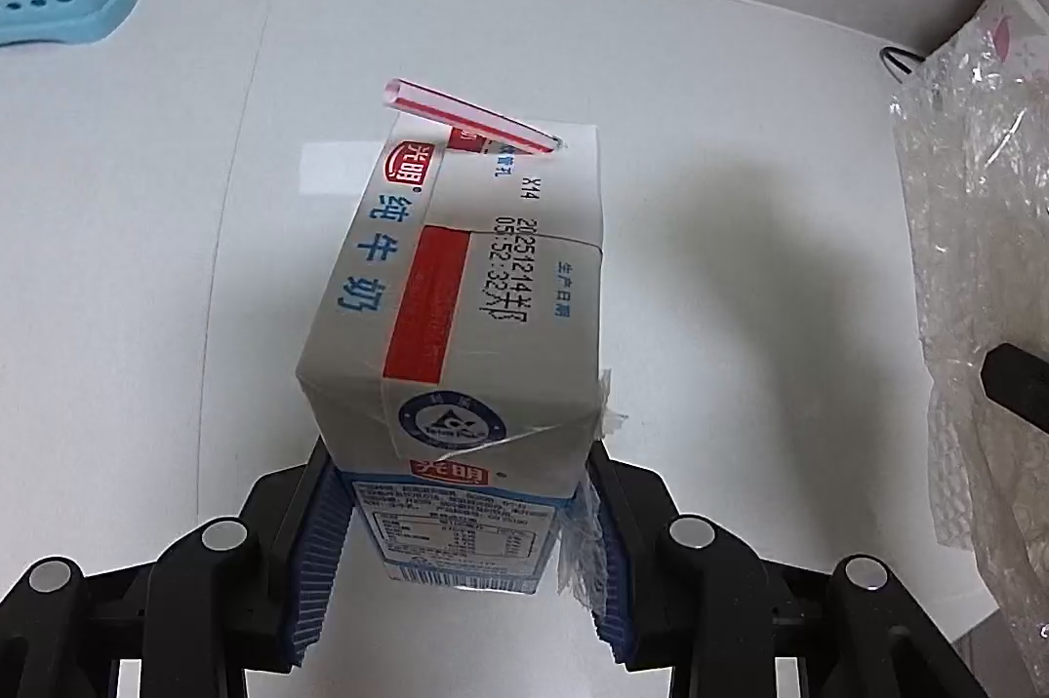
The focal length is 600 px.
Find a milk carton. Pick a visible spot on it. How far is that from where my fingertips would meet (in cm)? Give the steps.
Where the fingertips would meet: at (454, 438), depth ~ 13.1 cm
Milk carton: at (447, 369), depth ~ 7.6 cm
Forward = object depth - fingertip depth = 7.6 - 13.1 = -5.5 cm
Right of the fingertips ~ -0.1 cm
Down from the fingertips ~ -2.4 cm
Straight-line distance = sqrt(forward**2 + right**2 + down**2) = sqrt((-5.5)**2 + (-0.1)**2 + (-2.4)**2) = 6.0 cm
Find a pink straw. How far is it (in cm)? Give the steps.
Location: (403, 96)
Opposite edges: (386, 89), (557, 146)
Span in the image = sqrt((557 - 386)**2 + (146 - 89)**2) = 180 px
Physical span ~ 3.2 cm
Depth = focal length * physical span / span in the image = 600 * 3.2 / 180 = 10.7 cm
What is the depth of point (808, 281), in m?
0.314
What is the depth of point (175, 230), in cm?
28.5
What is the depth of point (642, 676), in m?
0.203
